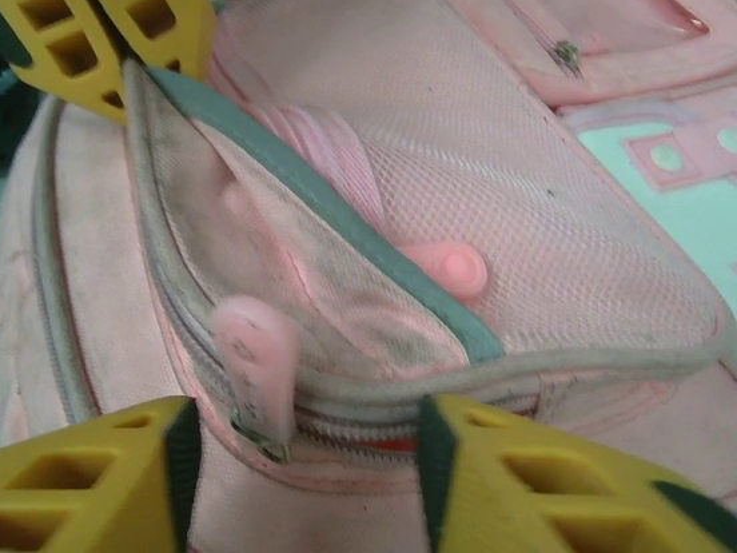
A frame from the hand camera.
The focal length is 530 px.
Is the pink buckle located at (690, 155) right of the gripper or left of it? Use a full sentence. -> From the hand's current position, the pink buckle located at (690, 155) is to the right.
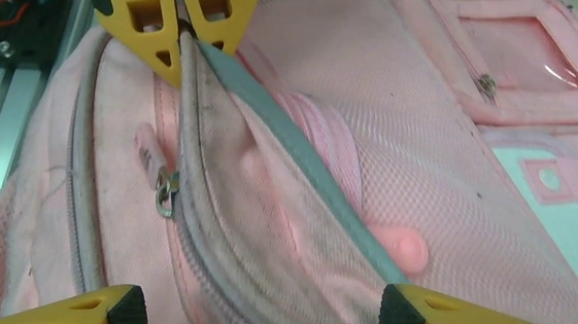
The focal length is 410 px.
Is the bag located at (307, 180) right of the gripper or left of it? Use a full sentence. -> From the hand's current position, the bag located at (307, 180) is to the right.
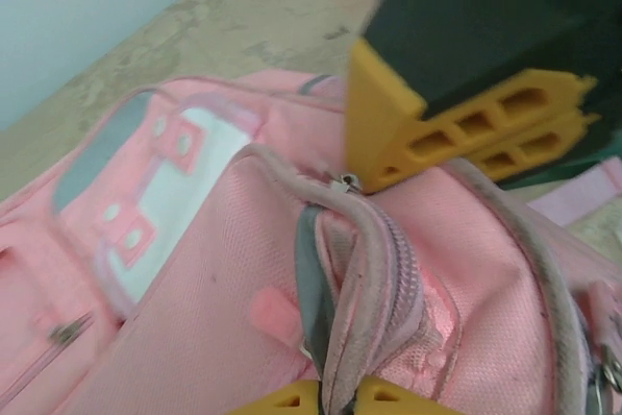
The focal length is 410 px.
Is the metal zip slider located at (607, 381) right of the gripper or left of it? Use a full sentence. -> From the hand's current position, the metal zip slider located at (607, 381) is to the right.
